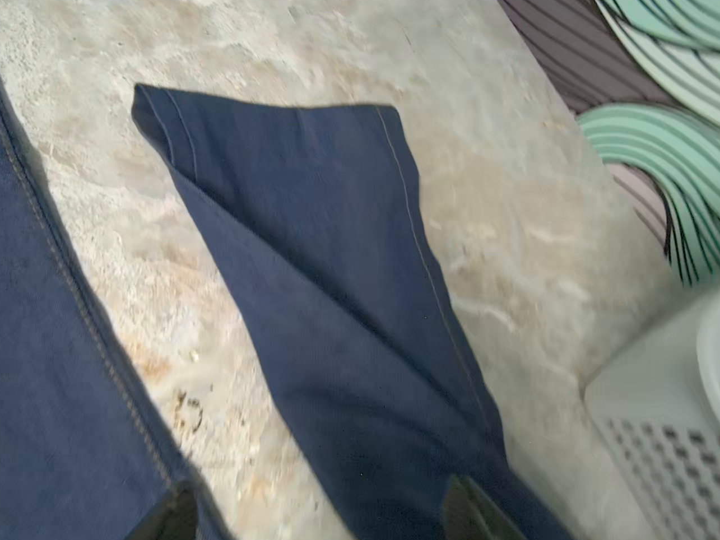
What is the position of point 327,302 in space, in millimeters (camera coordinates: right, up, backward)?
(-20, -19, -225)

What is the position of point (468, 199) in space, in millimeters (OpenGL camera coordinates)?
(84, 51, -318)

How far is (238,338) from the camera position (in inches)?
8.10

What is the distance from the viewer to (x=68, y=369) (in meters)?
0.164

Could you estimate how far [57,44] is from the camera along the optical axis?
0.213 metres

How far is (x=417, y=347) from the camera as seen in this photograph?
24.9cm

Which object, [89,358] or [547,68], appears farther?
[547,68]

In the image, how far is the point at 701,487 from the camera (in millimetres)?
209

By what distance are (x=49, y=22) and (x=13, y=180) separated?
0.344ft

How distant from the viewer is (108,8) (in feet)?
0.770

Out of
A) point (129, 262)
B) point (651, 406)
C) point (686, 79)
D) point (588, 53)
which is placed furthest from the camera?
point (588, 53)

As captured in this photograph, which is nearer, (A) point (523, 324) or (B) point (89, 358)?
(B) point (89, 358)

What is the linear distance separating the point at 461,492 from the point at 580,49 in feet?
1.437

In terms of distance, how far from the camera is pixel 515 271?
0.314m

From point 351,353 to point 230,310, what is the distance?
0.075 m

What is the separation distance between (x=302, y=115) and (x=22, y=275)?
0.642ft

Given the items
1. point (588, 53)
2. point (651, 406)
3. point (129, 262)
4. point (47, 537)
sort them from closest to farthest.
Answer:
point (47, 537)
point (129, 262)
point (651, 406)
point (588, 53)

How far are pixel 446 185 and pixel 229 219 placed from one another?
175 millimetres

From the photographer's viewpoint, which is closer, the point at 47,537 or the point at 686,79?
the point at 47,537

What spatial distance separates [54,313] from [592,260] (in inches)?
15.67

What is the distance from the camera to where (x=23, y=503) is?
14.2 centimetres

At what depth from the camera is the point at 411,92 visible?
1.081 feet

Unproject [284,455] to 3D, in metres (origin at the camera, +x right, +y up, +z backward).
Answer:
(-0.042, -0.094, -0.197)
